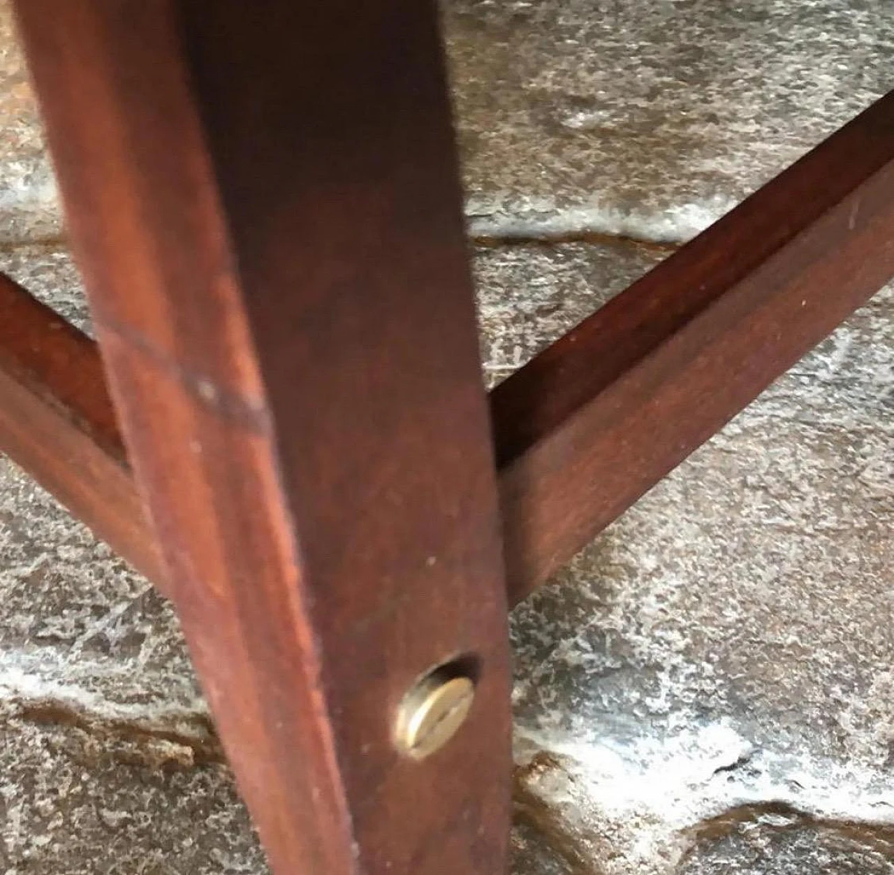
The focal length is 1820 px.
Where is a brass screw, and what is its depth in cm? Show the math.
Pixel: (433, 712)
Edges: (404, 753), (460, 676)
Size in pixels = sqrt((460 - 404)**2 + (753 - 676)**2) = 95 px
Real size ~ 1.1 cm
Depth = focal length * real size / size in pixels = 1820 * 1.1 / 95 = 21.1 cm
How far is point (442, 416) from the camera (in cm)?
19.4
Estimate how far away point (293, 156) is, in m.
0.171
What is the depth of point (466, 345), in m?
0.193
